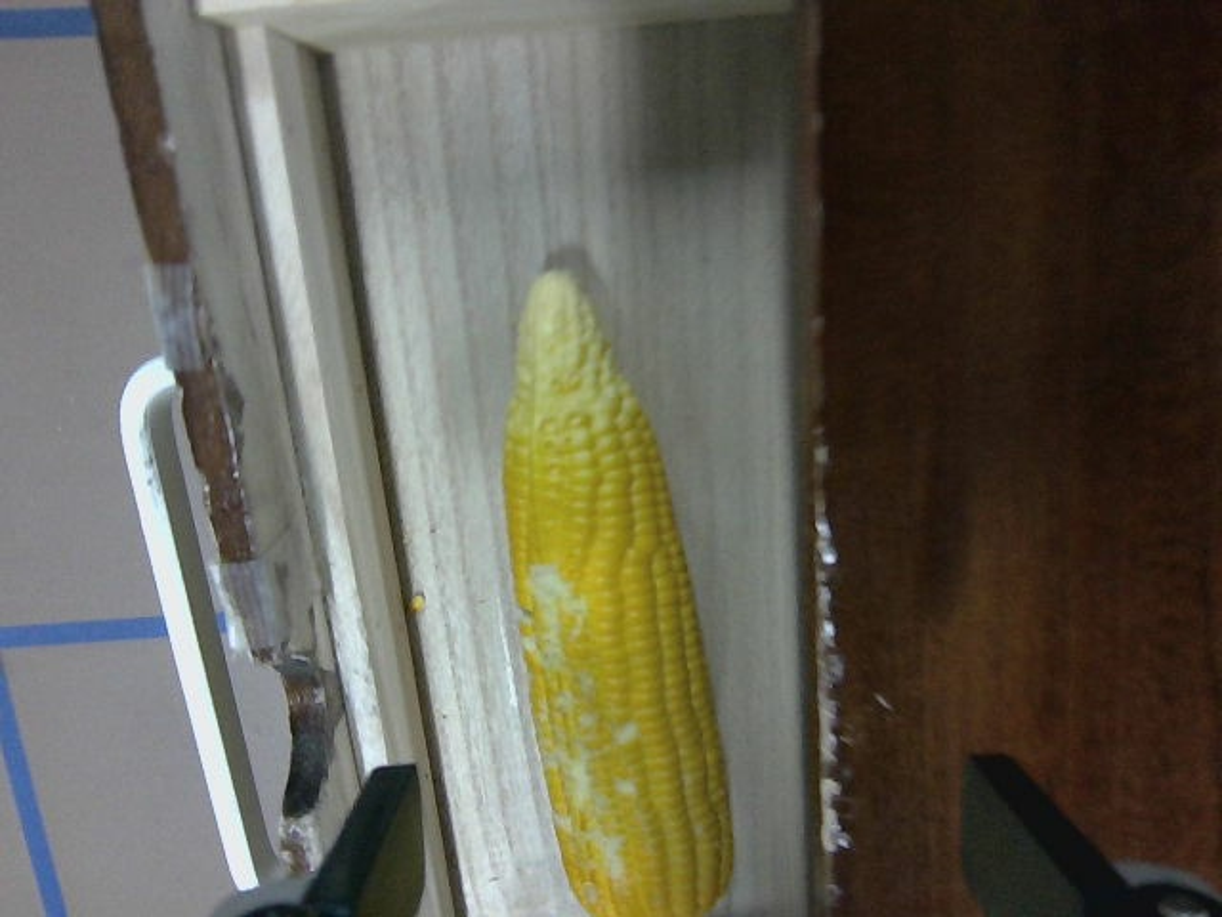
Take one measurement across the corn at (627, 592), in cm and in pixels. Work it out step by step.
Actual span: about 4.5 cm
Edge pixels: (526, 611), (688, 582)
Apparent span = sqrt((688 - 526)^2 + (611 - 582)^2) = 165 px
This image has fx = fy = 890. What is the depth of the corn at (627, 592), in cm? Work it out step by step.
Depth = focal length * actual span / apparent span = 890 * 4.5 / 165 = 24.3 cm
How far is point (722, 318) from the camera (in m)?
0.258
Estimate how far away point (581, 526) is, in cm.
22.9
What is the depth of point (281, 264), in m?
0.214
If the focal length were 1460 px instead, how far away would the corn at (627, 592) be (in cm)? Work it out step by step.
Depth = focal length * actual span / apparent span = 1460 * 4.5 / 165 = 39.8 cm
